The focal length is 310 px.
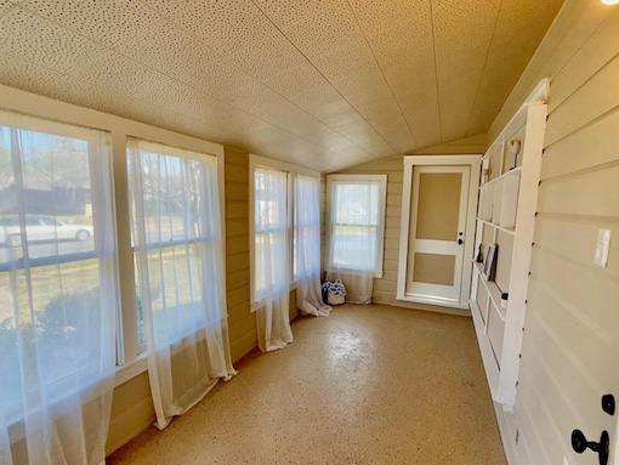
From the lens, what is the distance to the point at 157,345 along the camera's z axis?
2.17 meters

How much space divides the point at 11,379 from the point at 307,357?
219 cm

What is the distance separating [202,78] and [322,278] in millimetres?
3726

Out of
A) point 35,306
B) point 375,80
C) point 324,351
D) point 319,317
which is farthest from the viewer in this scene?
point 319,317

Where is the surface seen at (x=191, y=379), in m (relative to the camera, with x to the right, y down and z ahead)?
(-0.90, 1.14, 2.47)

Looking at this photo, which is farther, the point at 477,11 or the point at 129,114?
the point at 129,114

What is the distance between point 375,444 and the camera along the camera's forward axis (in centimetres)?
196

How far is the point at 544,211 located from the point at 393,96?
1223 mm

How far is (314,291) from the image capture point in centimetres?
437

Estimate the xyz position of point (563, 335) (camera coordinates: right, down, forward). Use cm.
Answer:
(96, 39, 111)

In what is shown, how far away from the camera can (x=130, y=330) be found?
6.67 ft

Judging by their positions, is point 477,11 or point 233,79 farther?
point 233,79

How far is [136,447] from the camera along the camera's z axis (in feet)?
6.59

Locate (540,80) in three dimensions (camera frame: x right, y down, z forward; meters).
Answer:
(1.22, -0.79, 1.58)

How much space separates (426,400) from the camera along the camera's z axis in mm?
2400

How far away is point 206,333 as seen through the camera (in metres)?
2.58

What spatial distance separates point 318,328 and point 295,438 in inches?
71.2

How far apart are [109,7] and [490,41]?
165cm

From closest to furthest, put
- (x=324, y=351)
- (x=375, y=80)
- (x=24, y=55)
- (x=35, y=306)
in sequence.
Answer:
(x=24, y=55) → (x=35, y=306) → (x=375, y=80) → (x=324, y=351)

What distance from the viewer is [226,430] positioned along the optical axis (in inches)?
84.1

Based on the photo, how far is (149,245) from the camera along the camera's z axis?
211 cm

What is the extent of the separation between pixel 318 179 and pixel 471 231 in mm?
2177
